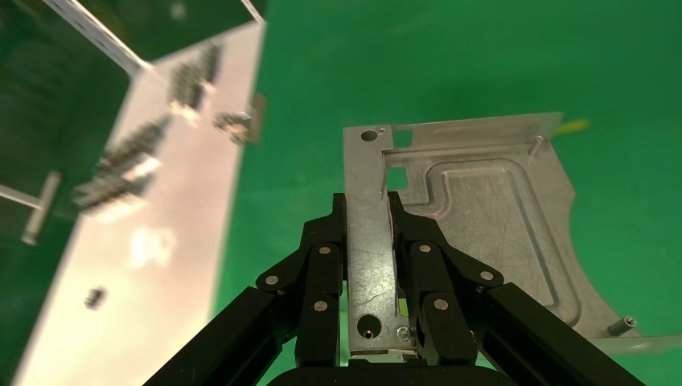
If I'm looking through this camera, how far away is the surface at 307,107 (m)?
~0.467 m
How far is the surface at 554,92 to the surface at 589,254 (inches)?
~6.5 in
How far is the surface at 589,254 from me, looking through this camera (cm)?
~27.5 cm
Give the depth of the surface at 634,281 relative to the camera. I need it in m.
~0.258 m
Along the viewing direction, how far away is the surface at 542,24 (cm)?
~38.4 cm
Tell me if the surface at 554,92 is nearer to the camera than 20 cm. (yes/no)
no
